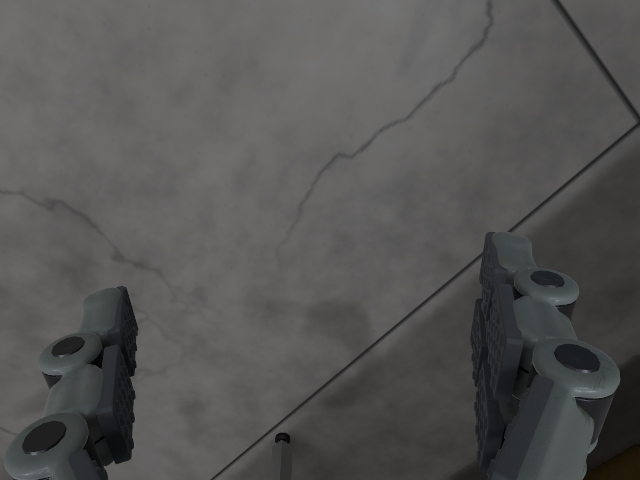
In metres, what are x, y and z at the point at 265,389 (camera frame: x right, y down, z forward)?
(-0.133, 0.366, 1.016)

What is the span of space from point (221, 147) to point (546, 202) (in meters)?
0.642

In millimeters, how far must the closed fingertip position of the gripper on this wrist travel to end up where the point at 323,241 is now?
702

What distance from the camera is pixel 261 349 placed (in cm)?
96.1

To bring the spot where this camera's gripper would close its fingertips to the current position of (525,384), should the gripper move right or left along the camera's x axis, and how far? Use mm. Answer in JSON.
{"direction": "right", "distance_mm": 51}

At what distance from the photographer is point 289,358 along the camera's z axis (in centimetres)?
97.6

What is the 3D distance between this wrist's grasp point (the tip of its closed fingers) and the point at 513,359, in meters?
0.072

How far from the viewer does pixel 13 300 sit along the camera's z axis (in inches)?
34.61

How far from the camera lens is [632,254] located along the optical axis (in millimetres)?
888

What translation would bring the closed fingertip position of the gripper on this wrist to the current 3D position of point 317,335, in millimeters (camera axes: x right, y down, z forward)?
(-1, 198, 806)

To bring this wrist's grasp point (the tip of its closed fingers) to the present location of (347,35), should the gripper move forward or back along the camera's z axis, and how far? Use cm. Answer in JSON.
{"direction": "forward", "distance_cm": 53.9}

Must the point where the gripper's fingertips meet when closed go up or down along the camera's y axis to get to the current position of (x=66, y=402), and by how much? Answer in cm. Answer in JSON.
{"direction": "down", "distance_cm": 1.7}

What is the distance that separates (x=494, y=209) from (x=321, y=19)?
1.582 ft

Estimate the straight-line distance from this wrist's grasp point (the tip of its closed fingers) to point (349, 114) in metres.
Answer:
0.645

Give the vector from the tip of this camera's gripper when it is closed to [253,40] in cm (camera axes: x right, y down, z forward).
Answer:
(-10.4, -34.8, 53.7)

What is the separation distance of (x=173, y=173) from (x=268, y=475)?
878 mm

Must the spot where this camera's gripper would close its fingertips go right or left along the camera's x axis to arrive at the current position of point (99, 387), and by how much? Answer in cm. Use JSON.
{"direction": "left", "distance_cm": 4.7}

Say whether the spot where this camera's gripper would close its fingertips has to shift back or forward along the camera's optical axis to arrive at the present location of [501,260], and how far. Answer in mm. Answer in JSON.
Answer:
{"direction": "back", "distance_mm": 27}

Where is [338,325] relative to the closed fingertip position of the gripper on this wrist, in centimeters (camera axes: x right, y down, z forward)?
(4.7, 17.3, 79.6)

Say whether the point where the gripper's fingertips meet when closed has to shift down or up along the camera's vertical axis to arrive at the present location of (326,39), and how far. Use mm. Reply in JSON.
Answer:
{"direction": "up", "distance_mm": 351}
